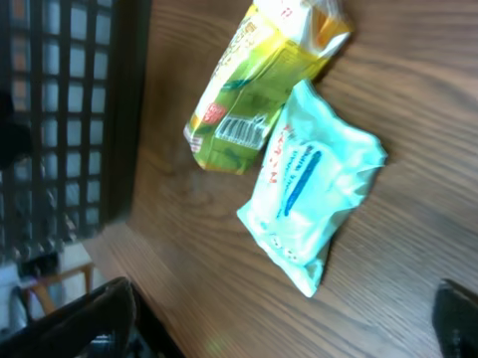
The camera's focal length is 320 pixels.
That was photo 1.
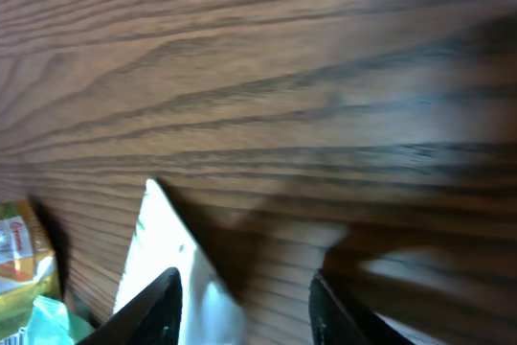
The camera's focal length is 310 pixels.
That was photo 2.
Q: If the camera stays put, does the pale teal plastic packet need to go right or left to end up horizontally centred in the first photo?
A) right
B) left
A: B
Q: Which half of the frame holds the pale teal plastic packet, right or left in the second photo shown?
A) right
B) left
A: B
